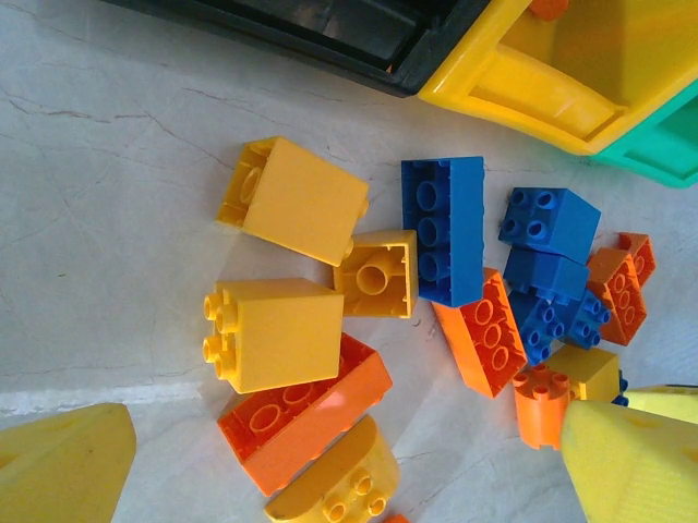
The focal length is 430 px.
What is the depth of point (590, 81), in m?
0.21
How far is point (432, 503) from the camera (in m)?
0.25
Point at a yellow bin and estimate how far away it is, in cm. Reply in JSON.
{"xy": [573, 81], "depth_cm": 17.8}
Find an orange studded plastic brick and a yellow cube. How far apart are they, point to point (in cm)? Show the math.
Orange studded plastic brick: pixel (279, 429), depth: about 15.8 cm
Yellow cube: pixel (289, 198), depth: about 13.7 cm
Gap across the image: about 8.3 cm
Depth gap = 15.8 - 13.7 = 2.1 cm
Distance = sqrt(gap across the image^2 + depth gap^2) = sqrt(8.3^2 + 2.1^2) = 8.6 cm
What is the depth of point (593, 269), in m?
0.28
